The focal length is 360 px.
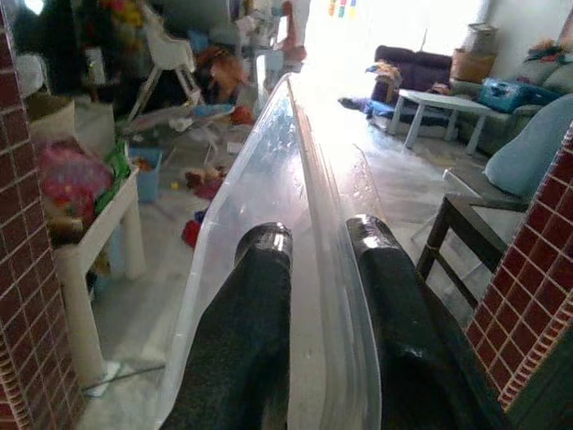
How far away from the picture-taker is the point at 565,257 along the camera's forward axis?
1.733 ft

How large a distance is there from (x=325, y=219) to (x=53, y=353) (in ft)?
2.406

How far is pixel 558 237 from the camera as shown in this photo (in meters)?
0.544

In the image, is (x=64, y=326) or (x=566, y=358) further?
(x=64, y=326)

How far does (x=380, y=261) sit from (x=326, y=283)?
0.013m

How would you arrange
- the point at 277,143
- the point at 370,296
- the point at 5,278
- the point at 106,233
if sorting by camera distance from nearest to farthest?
1. the point at 370,296
2. the point at 277,143
3. the point at 5,278
4. the point at 106,233

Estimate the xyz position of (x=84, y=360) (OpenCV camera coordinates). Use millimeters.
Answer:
(-449, 336, 797)

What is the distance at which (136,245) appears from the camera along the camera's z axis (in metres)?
1.099

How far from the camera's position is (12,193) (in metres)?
0.481

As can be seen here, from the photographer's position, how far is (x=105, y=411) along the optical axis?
0.808 metres

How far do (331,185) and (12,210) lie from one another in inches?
21.33

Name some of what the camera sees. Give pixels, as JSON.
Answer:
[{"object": "clear plastic container", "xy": [295, 152]}]

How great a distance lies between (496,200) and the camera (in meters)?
1.117

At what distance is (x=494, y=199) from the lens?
115.9 cm

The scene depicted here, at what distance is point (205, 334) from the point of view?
0.062m

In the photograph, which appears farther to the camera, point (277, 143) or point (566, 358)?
point (566, 358)

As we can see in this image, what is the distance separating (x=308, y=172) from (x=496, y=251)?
2.996ft

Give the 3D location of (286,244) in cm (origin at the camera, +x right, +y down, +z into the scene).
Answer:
(0.0, 0.8, 8.2)
